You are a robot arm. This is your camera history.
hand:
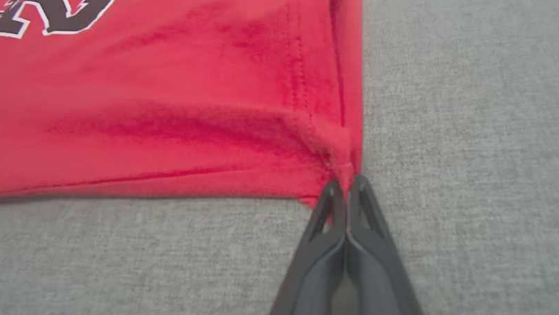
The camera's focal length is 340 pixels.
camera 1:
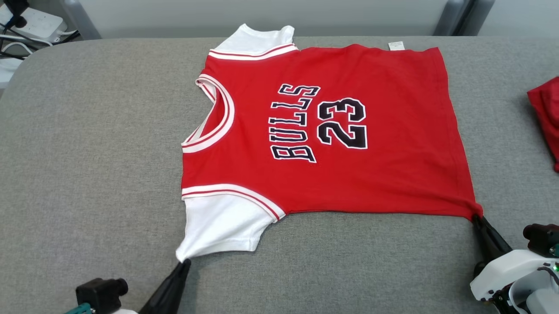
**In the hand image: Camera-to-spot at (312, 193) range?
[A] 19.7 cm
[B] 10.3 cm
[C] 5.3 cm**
B

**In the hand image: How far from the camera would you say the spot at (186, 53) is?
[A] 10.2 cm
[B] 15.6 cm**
B

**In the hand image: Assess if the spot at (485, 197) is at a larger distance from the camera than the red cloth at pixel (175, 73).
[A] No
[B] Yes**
A

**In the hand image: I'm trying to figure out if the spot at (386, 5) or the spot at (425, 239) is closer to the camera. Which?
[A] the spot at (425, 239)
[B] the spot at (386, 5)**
A

